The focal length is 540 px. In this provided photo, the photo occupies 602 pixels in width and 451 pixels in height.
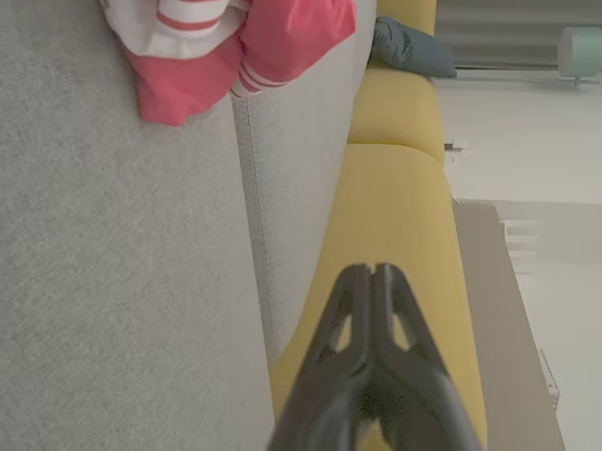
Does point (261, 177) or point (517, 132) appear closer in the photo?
point (261, 177)

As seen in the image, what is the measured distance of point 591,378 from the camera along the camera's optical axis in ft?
5.225

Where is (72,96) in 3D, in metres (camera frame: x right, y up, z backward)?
(-0.085, 0.048, -0.214)

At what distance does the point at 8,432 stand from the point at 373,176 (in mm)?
1408

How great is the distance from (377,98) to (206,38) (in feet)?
6.244

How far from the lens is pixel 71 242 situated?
21.6 cm

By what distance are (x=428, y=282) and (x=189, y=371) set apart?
84.2cm

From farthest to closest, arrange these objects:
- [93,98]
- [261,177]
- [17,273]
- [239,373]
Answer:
[261,177] → [239,373] → [93,98] → [17,273]

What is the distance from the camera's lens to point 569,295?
1.955 meters

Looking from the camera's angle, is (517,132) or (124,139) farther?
(517,132)

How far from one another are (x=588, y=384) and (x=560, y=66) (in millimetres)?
2272

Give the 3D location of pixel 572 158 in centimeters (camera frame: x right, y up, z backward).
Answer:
(123.8, 30.8, -234.3)

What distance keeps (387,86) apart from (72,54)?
214.0 cm

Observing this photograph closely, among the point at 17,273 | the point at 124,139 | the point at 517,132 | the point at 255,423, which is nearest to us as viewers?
the point at 17,273

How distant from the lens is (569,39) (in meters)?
3.060

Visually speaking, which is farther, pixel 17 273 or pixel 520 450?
pixel 520 450

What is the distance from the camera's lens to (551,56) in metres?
3.576

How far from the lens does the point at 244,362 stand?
0.445 meters

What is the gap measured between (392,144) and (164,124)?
151.8cm

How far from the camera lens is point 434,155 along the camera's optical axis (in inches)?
70.15

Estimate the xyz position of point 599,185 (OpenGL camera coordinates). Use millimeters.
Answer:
(1238, 170, -2118)

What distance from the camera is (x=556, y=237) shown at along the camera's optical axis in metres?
2.069

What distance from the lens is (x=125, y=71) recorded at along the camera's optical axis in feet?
0.817
